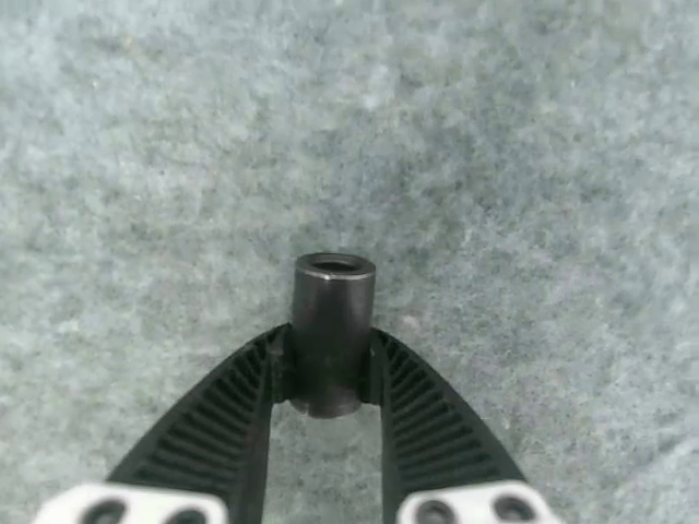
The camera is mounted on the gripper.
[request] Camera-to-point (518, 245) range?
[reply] Around 131mm.
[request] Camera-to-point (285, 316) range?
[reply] Around 130mm.
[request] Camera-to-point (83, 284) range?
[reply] Around 126mm.
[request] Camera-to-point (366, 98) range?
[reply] Around 124mm.
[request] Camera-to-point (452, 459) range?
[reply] Around 86mm.
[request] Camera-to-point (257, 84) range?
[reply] Around 122mm.
